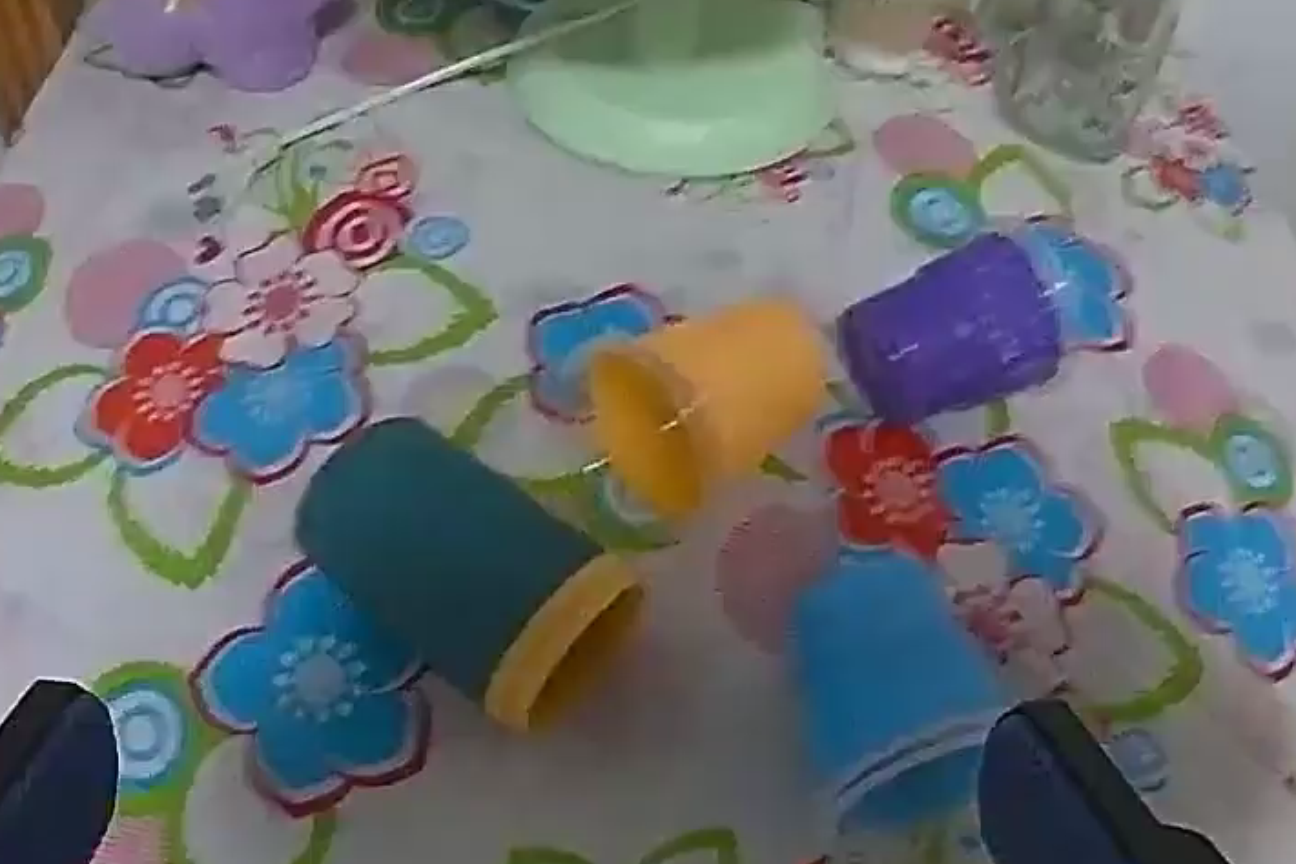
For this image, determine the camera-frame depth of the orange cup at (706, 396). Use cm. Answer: 37.1 cm
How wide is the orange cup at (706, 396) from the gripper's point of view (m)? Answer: 0.058 m
